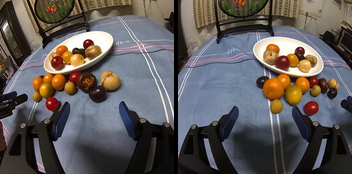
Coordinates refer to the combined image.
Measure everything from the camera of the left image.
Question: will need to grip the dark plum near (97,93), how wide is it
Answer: around 0.031 m

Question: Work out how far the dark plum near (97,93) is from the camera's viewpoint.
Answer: around 0.153 m

